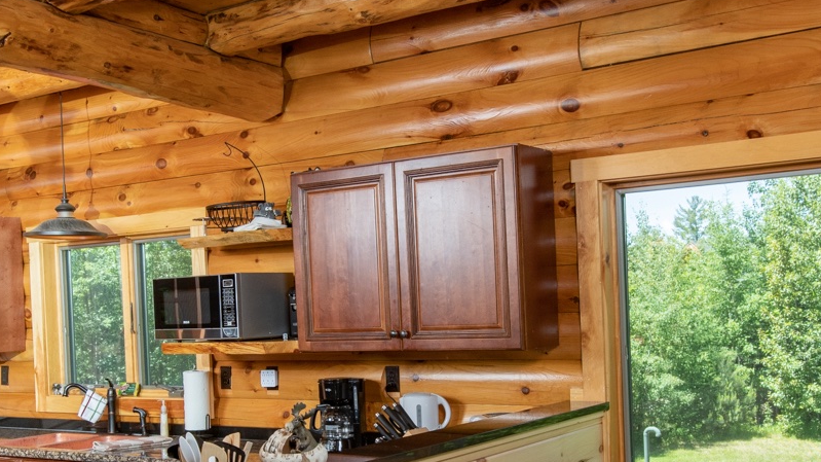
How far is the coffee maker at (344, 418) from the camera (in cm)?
453.1
